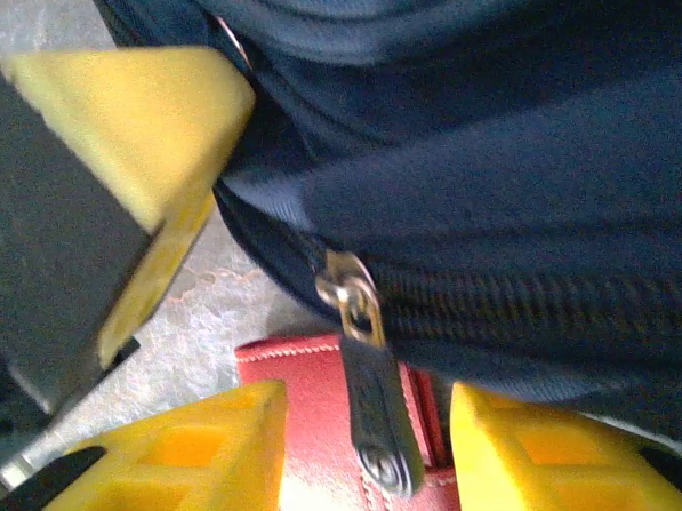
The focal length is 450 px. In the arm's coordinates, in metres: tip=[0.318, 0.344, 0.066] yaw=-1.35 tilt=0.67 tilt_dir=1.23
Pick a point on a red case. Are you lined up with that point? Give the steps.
Red case: at (325, 479)
Going straight down, the gripper lands at: (370, 400)
Offset right in the image ≈ -0.039 m
Offset up in the image ≈ -0.053 m
Image right, in the arm's axes = (cos(yaw), sin(yaw)) = (cos(-1.35), sin(-1.35)) = (0.219, -0.976)
Image up, in the arm's axes = (-sin(yaw), cos(yaw)) = (0.976, 0.219)
Move = offset right * image right + offset up * image up = -0.039 * (0.219, -0.976) + (-0.053) * (0.976, 0.219) = (-0.060, 0.026) m
New position = tip + move = (0.318, 0.344) + (-0.060, 0.026) = (0.258, 0.370) m
Distance to move = sqrt((-0.060)^2 + 0.026^2) = 0.065 m
Lined up (within 0.02 m)? 0.065 >= 0.02, so no
